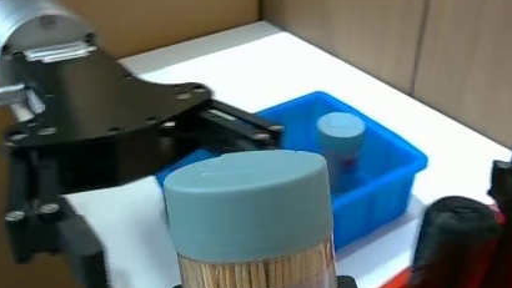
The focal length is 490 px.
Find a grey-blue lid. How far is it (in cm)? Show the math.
Pixel: (252, 206)
Opposite edges: (168, 215), (328, 197)
Size in pixels = √((328 - 168)² + (215 - 197)²) = 161 px
Physical size ≈ 4.2 cm
Depth = focal length × physical size / size in pixels = 490 × 4.2 / 161 = 12.8 cm
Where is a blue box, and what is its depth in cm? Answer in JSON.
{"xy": [375, 200], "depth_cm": 48.1}
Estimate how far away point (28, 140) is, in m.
0.178
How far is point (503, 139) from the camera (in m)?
0.626
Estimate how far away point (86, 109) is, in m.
0.200
